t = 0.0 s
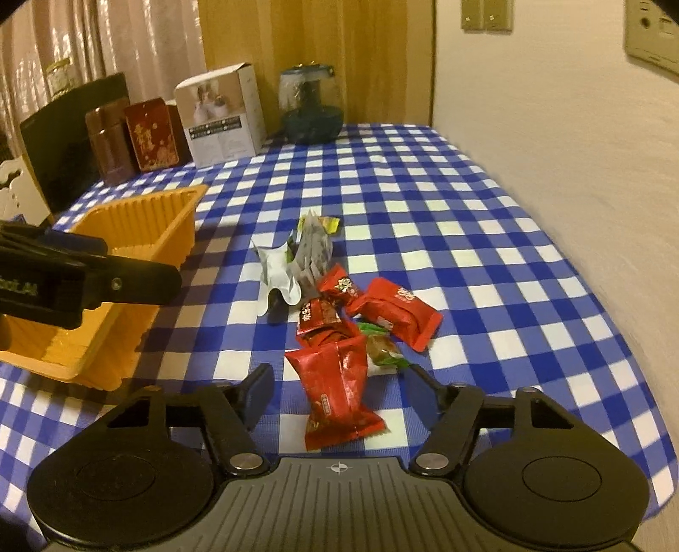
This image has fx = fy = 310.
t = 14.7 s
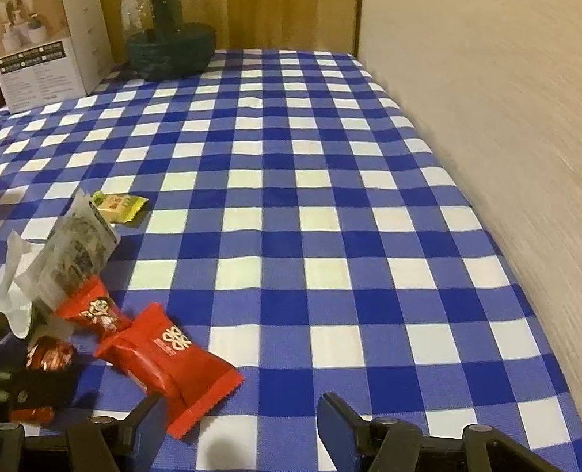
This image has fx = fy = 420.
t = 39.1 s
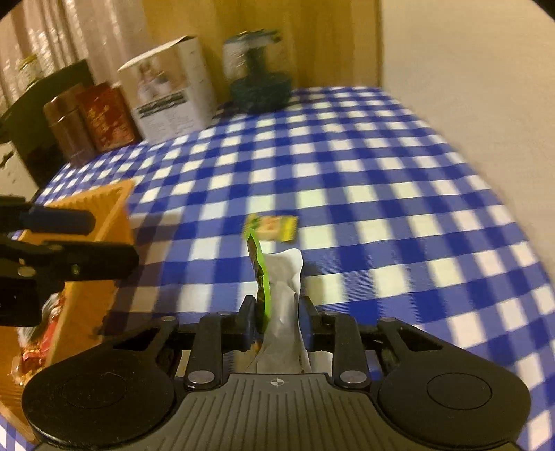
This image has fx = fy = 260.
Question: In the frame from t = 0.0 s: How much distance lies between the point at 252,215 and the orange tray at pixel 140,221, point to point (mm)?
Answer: Around 158 mm.

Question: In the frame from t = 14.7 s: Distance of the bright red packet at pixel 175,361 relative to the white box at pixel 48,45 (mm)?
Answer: Around 499 mm.

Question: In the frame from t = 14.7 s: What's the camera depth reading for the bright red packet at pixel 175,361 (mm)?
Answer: Around 188 mm.

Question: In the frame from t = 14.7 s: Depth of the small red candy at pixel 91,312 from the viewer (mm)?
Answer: Around 209 mm.

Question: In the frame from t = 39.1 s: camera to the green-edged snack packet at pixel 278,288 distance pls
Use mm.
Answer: Around 143 mm.

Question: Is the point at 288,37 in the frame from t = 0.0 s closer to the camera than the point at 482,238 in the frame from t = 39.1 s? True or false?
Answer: False.

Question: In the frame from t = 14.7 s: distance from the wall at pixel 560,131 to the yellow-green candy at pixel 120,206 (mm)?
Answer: Around 306 mm.

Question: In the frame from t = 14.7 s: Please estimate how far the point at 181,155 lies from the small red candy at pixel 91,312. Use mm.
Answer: Around 210 mm.

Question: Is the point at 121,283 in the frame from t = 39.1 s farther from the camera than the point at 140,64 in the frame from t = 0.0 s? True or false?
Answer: False.

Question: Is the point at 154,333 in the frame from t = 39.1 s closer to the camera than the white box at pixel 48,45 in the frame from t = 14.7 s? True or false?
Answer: True.

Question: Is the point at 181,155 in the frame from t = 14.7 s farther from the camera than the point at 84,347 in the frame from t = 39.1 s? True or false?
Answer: True.

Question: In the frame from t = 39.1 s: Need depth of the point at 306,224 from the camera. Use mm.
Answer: Around 251 mm.

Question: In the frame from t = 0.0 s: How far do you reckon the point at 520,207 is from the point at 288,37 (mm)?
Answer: Around 567 mm.

